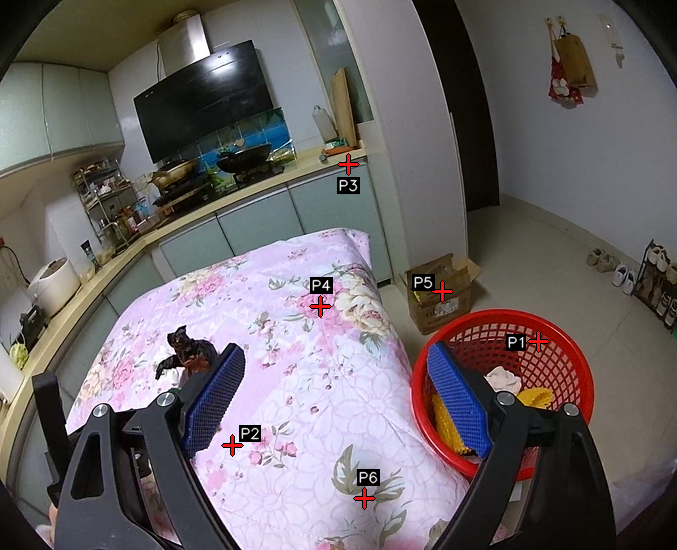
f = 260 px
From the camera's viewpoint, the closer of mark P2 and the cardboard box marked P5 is mark P2.
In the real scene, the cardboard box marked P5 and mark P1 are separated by 794 mm, point to point.
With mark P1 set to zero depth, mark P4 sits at 112 mm.
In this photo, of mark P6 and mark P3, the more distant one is mark P3.
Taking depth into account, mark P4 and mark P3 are 937 mm apart.
